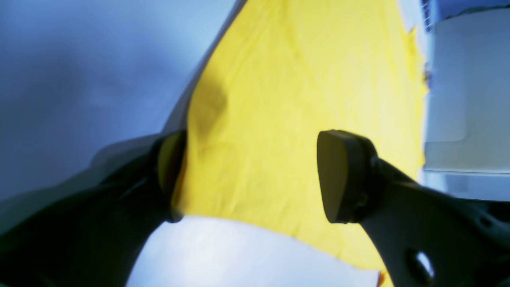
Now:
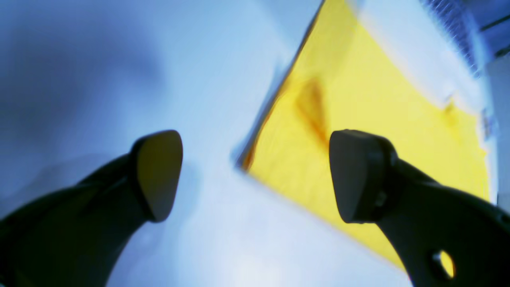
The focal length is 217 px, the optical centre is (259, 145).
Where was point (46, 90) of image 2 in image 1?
out of view
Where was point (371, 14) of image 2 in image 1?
out of view
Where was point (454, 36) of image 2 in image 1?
out of view
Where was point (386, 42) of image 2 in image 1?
out of view
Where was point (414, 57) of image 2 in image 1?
out of view
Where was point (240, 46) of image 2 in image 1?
out of view
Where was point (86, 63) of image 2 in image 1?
out of view
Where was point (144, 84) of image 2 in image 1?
out of view
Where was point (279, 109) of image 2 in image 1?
out of view
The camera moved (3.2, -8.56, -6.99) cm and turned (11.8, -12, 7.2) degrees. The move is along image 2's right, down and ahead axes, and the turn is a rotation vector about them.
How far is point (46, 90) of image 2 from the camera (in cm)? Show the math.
Same point in image 1: out of view, so can't triangulate
Depth ~ 14.9 cm
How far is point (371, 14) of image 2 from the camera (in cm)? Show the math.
Same point in image 1: out of view, so can't triangulate
Depth ~ 41.5 cm
